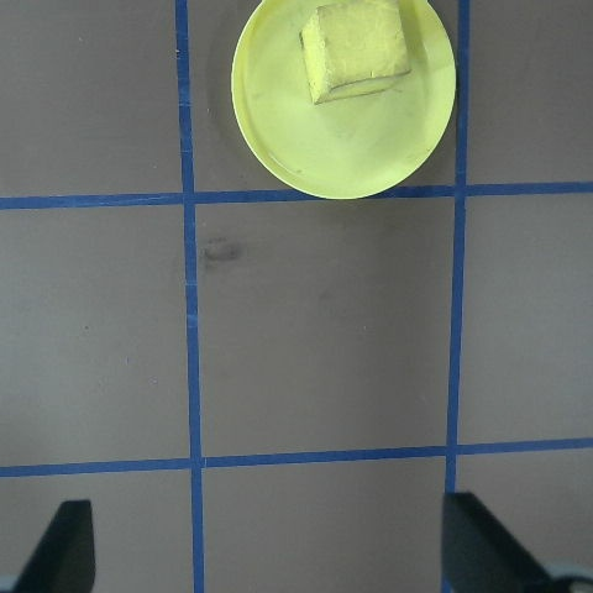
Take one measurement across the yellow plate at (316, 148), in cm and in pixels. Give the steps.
Real size ≈ 18.3 cm
Edge pixels: (232, 99), (452, 99)
Apparent size = 452 - 232 = 220 px
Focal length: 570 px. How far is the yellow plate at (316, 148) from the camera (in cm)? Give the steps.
Depth = focal length · real size / apparent size = 570 · 18.3 / 220 = 47.4 cm
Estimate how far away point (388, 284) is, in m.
0.512
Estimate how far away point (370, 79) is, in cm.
43.0
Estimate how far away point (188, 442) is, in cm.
52.4
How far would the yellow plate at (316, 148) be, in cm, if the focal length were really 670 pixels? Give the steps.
Depth = focal length · real size / apparent size = 670 · 18.3 / 220 = 55.7 cm
